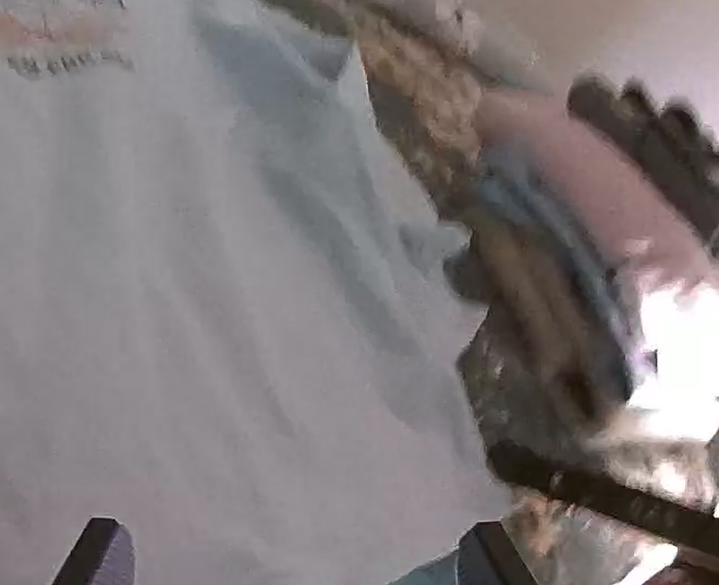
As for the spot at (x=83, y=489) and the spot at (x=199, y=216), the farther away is the spot at (x=199, y=216).
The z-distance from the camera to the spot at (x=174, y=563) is 17.1 centimetres.
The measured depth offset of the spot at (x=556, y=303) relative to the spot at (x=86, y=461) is 24.5 centimetres.
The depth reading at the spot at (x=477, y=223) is 45.5 centimetres.
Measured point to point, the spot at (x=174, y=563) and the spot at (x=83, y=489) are 3.4 centimetres apart.
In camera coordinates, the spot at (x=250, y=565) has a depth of 19.0 centimetres.
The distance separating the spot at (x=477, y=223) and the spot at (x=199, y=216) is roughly 23.8 centimetres.
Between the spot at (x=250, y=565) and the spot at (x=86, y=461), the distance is 6.1 centimetres.
